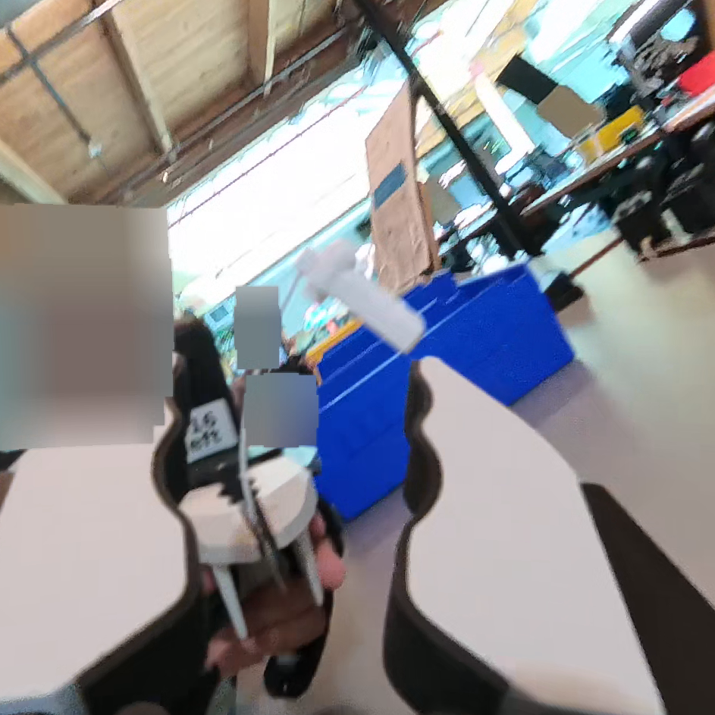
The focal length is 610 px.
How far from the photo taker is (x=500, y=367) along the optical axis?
575 millimetres

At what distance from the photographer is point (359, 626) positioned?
0.374m

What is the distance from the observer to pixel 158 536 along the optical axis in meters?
0.078

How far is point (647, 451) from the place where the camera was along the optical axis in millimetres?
362

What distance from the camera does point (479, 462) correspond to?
0.099m

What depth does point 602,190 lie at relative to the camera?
285.5cm
